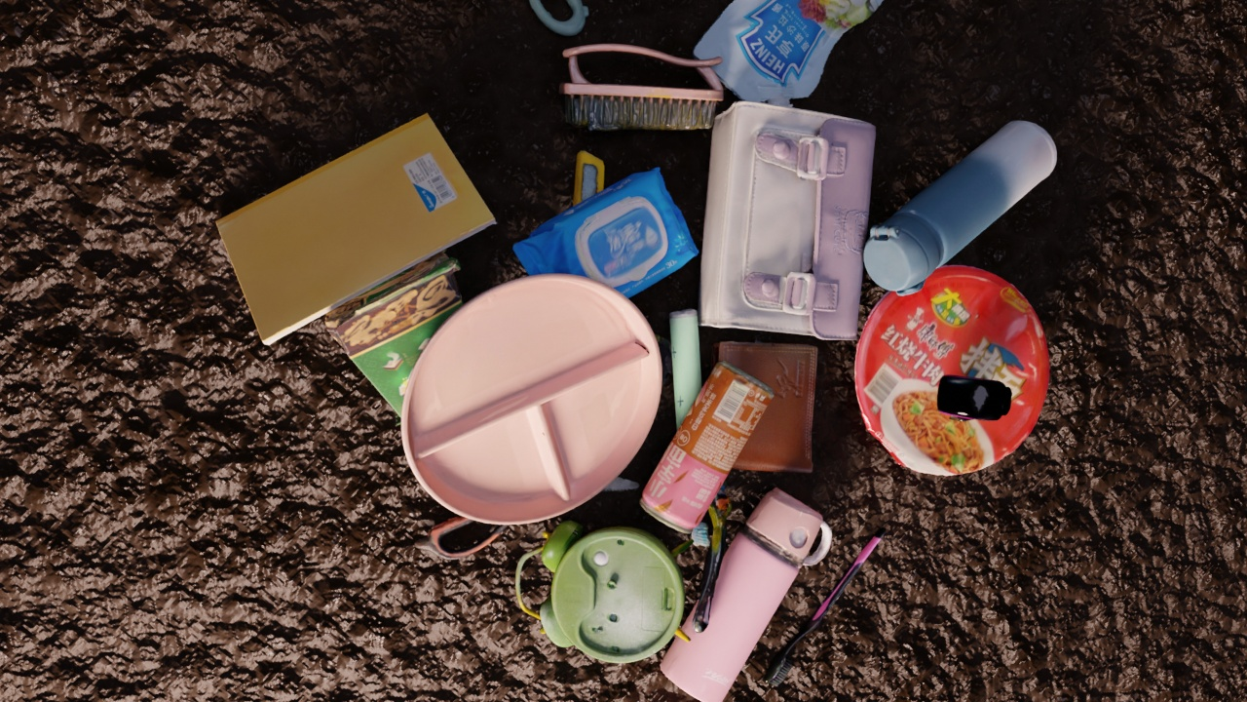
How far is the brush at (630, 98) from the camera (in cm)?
78.8
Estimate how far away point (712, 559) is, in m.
0.80
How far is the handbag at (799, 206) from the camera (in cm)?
80.4
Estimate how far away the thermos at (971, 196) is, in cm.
80.8
